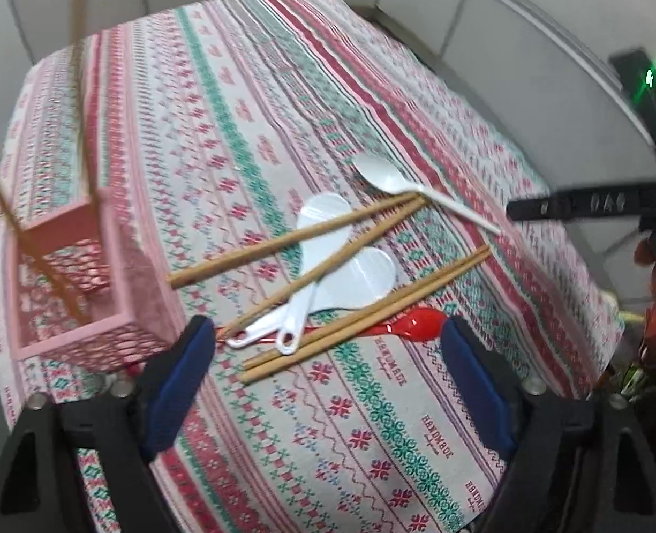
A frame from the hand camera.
**Question:** Does the camera see point column 380, row 458 at a greater distance than point column 384, row 225? Return a boolean.
**Answer:** False

**Question:** What is the distance between the camera and point column 350, row 338? Answer in centimeters. Round it. Use a full sentence.
**Answer:** The camera sees point column 350, row 338 at a depth of 24 centimetres.

**Question:** Please report the distance between the lens and point column 484, row 145. Answer in centimeters. Round it. Use a full sentence.
**Answer:** The camera's distance to point column 484, row 145 comes out to 34 centimetres.

**Question:** what's the gap in depth from point column 485, row 425 to point column 427, row 71
Answer in centimeters. Round it. Use a full sentence.
**Answer:** Subtracting the depth of point column 485, row 425 from that of point column 427, row 71 gives 33 centimetres.

**Question:** How far is point column 129, row 122 away from point column 427, row 71? Answer in centimeters. Round it. Use a full sentence.
**Answer:** The distance from point column 129, row 122 to point column 427, row 71 is 39 centimetres.

**Question:** Along the viewing direction, how far away is point column 129, row 122? Answer in centimeters. Round it. Use a full sentence.
**Answer:** The distance from the camera to point column 129, row 122 is 29 centimetres.

